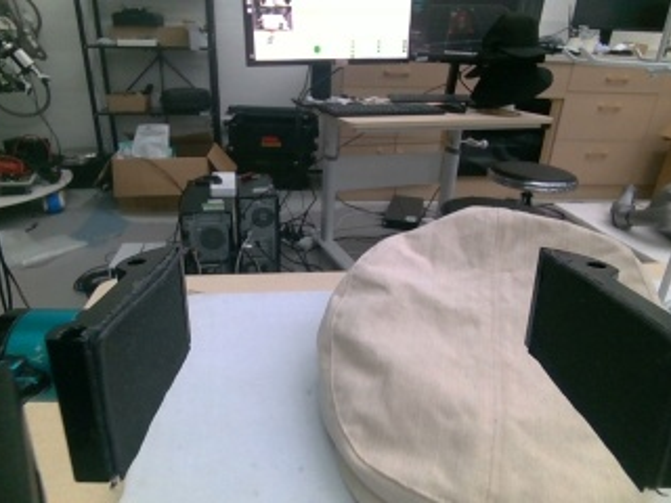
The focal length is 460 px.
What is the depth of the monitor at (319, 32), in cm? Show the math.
True size ≈ 59.0 cm
Edge pixels: (246, 32), (407, 32)
Size in pixels = 407 - 246 = 161 px
Depth = focal length · true size / size in pixels = 460 · 59.0 / 161 = 168.6 cm
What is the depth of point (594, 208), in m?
2.613
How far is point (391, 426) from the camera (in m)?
0.228
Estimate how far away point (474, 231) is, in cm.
34.6
